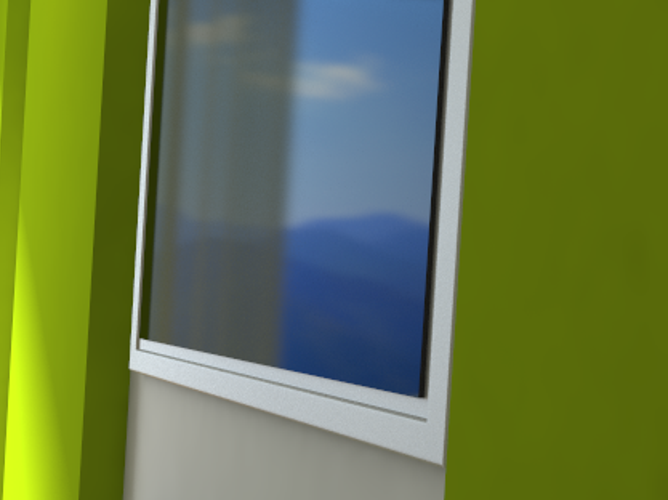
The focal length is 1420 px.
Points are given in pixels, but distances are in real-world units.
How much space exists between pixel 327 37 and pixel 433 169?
427mm

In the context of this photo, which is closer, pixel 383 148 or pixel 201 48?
pixel 383 148

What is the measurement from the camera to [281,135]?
2.20 metres

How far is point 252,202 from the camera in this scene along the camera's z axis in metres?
2.31

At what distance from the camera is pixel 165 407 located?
2855mm

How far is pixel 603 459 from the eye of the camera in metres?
1.19

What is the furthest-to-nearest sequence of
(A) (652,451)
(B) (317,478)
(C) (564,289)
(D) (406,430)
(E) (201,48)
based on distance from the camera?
1. (E) (201,48)
2. (B) (317,478)
3. (D) (406,430)
4. (C) (564,289)
5. (A) (652,451)

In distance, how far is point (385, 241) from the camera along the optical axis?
1.81m

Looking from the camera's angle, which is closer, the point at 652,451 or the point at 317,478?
the point at 652,451

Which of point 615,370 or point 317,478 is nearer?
point 615,370

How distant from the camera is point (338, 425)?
1906mm

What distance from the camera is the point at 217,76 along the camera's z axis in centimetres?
255

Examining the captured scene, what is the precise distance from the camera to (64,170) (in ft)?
11.5

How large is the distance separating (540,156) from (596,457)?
28cm

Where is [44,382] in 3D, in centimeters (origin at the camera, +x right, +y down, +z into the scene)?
(-75, 34, 360)

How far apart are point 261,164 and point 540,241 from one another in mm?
1027

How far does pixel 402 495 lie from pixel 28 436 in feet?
7.24

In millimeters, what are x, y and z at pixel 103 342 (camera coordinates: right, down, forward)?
(-514, 205, 3136)

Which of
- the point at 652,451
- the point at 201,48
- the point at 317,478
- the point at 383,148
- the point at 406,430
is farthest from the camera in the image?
the point at 201,48

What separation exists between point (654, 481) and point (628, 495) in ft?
0.12

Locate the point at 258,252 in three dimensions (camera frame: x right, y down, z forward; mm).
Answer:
(-120, 4, 2268)

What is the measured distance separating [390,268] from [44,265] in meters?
2.09

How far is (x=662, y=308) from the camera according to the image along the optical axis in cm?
113
